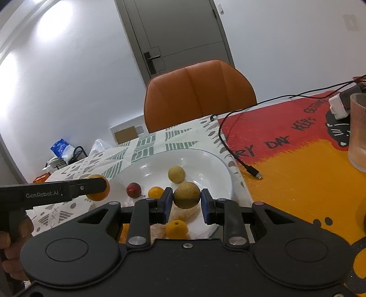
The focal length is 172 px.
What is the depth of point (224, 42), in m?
1.409
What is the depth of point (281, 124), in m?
0.345
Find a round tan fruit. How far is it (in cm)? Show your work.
Pixel: (187, 195)
Endpoints: (185, 209), (187, 181)
Apparent size = sqrt((187 - 185)^2 + (209 - 181)^2) = 28 px
Actual size ≈ 2.3 cm
Depth = focal length * actual size / apparent size = 172 * 2.3 / 28 = 14.1 cm
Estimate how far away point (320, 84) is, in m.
0.536
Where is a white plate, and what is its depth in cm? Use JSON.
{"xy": [220, 164], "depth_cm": 22.3}
